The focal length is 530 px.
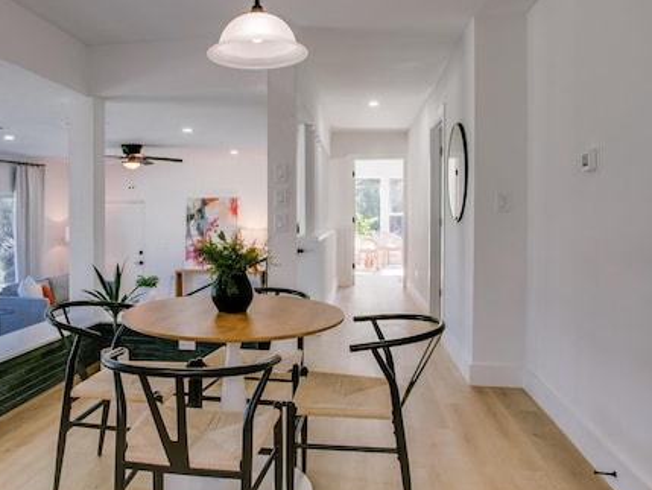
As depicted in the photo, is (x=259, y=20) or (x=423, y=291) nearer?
(x=259, y=20)

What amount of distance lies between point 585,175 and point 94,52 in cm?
354

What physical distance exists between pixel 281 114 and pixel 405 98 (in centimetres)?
269

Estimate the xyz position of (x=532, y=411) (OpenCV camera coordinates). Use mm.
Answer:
(1192, 968, 3085)

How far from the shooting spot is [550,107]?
306 cm

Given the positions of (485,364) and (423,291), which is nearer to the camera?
(485,364)

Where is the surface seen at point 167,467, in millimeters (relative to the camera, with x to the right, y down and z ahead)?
(-452, 635, 1441)

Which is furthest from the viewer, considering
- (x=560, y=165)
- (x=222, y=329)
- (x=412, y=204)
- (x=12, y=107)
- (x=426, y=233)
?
(x=412, y=204)

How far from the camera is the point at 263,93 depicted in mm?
4152

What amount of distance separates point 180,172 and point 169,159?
64cm

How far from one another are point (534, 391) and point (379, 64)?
296 centimetres

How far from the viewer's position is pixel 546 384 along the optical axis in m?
3.12

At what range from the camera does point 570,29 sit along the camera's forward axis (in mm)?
2781

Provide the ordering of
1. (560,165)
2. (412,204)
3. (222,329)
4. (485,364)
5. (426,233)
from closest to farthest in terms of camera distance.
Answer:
1. (222,329)
2. (560,165)
3. (485,364)
4. (426,233)
5. (412,204)

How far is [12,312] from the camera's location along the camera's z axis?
641 cm

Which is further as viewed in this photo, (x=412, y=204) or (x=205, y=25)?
(x=412, y=204)

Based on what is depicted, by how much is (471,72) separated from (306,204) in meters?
1.87

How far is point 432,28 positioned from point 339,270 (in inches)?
200

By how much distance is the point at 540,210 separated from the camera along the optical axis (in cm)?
327

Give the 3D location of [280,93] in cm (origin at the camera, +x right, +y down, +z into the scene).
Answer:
(-33, -106, 374)

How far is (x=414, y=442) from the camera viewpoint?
8.64 ft

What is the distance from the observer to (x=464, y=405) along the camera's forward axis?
318cm

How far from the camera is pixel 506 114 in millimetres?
3529
